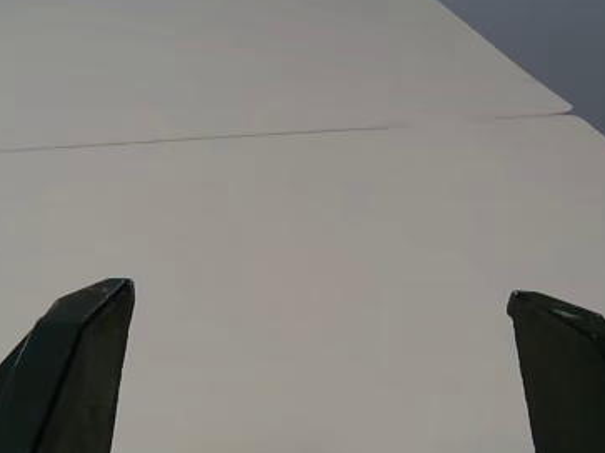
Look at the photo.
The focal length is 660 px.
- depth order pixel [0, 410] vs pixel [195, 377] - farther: pixel [195, 377]
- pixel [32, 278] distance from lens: 26.5 centimeters
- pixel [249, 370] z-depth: 22.1 centimeters
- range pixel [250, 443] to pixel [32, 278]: 12.6 centimeters
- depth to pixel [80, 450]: 8.4 centimeters
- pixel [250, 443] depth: 19.6 centimeters
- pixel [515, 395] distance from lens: 20.8 centimeters
